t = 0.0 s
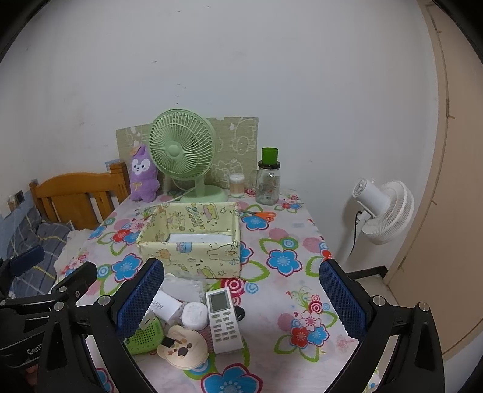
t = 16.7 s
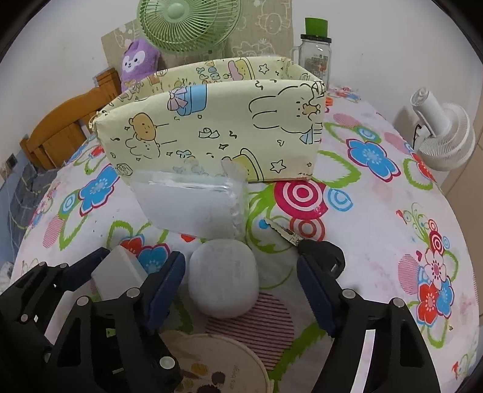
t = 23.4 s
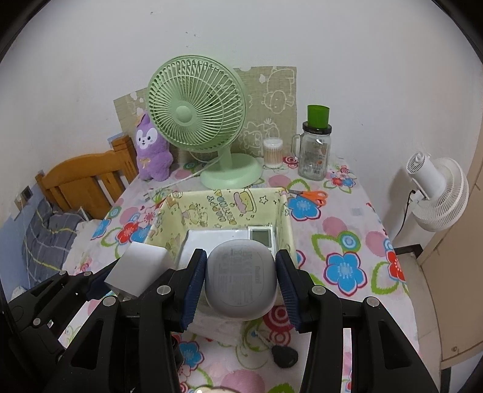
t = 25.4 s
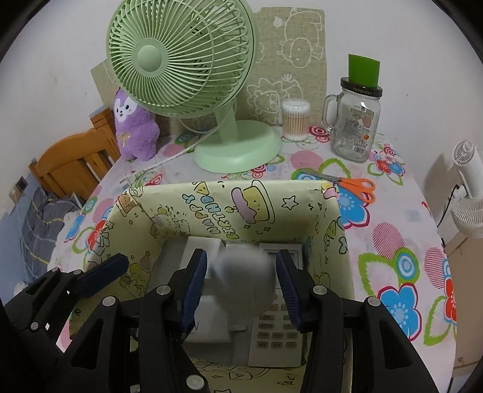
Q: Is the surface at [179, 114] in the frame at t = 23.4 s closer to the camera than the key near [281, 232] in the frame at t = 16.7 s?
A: no
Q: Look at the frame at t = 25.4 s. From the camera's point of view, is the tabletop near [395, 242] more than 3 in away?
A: yes
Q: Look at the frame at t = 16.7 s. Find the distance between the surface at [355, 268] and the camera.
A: roughly 4.6 in
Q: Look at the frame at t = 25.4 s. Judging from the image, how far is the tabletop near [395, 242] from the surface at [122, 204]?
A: roughly 12.7 in
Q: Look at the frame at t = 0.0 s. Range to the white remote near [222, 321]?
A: roughly 9.8 in
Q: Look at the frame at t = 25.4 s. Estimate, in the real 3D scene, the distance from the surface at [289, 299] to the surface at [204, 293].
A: roughly 4.1 in
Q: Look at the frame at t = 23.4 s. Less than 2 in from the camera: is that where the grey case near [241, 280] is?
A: no
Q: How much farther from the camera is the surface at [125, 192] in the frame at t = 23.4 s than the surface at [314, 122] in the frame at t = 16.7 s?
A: 15.8 in
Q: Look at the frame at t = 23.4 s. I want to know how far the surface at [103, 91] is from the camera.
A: roughly 17.9 in
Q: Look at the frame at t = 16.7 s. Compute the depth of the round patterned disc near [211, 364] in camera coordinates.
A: roughly 3.0 in
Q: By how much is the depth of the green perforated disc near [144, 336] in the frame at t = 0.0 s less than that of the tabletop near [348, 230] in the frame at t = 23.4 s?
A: 4.3 in
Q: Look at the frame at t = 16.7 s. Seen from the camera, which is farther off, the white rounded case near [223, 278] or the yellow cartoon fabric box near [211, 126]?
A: the yellow cartoon fabric box
